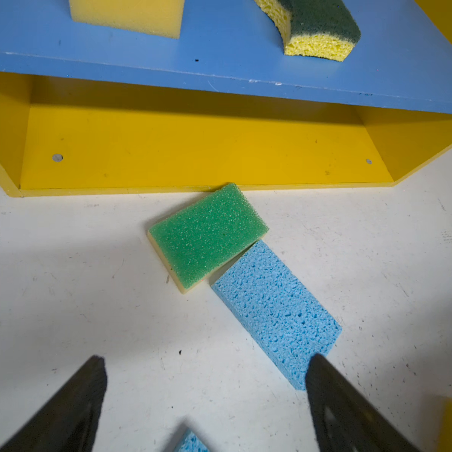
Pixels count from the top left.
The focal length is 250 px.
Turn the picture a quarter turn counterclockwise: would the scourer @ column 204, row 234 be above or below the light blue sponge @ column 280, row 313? below
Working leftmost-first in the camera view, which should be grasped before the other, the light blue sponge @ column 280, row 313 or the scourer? the scourer
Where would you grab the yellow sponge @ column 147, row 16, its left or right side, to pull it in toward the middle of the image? right
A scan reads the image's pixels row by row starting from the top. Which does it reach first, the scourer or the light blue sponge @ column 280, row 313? the scourer
